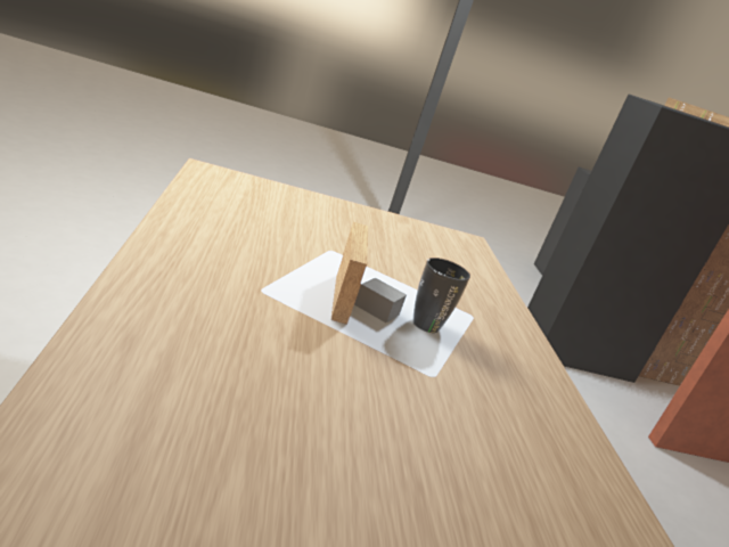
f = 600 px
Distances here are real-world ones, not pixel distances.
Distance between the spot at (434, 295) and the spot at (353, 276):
0.167 meters
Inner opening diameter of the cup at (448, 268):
0.082 meters
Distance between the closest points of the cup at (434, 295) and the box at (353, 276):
0.116 meters
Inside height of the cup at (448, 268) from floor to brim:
0.123 meters
